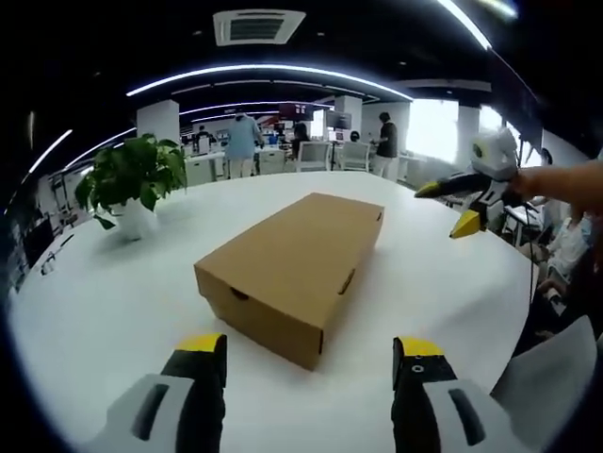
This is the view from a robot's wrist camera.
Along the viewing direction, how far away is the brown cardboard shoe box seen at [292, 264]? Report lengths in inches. 7.9 in
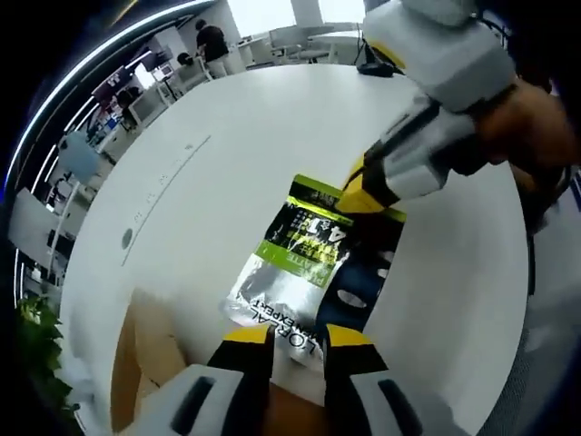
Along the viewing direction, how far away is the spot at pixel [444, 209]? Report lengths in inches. 6.4 in
